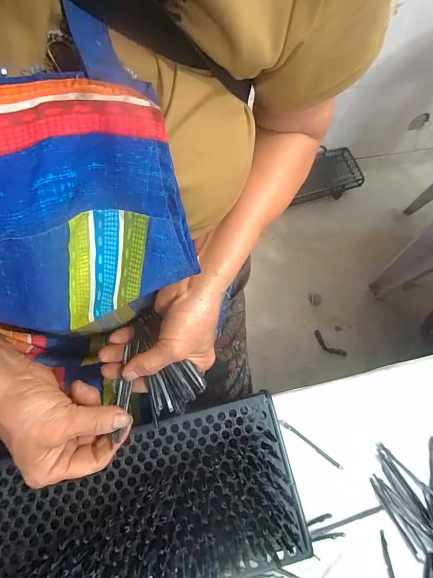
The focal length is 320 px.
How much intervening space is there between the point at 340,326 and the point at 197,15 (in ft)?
3.213

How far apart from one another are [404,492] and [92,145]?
0.467 meters

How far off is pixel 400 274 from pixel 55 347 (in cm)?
89.9

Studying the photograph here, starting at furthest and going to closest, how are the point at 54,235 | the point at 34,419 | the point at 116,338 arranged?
the point at 116,338, the point at 34,419, the point at 54,235

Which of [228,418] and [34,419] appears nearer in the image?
[34,419]

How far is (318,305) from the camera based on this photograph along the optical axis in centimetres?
103.5

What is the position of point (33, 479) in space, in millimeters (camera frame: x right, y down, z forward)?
(-138, 144, 238)

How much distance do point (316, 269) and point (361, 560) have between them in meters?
0.868

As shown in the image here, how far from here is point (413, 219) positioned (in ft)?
3.774

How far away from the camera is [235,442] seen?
310 millimetres

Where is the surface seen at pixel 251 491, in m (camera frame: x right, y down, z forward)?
(0.033, 0.189, 0.295)

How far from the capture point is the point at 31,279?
195mm

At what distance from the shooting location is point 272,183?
30.8 cm

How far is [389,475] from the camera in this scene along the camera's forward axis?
373 mm

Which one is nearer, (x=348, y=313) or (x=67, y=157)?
(x=67, y=157)

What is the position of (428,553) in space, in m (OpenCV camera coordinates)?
(0.233, 0.290, 0.346)

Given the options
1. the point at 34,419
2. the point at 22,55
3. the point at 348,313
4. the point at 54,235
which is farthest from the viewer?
the point at 348,313

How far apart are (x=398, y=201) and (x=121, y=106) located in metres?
1.299

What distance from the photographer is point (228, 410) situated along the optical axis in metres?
0.319

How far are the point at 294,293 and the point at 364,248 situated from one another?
324 mm

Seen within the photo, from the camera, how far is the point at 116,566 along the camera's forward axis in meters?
0.336

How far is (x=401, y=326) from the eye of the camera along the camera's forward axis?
100.6 cm

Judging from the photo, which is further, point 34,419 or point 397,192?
point 397,192
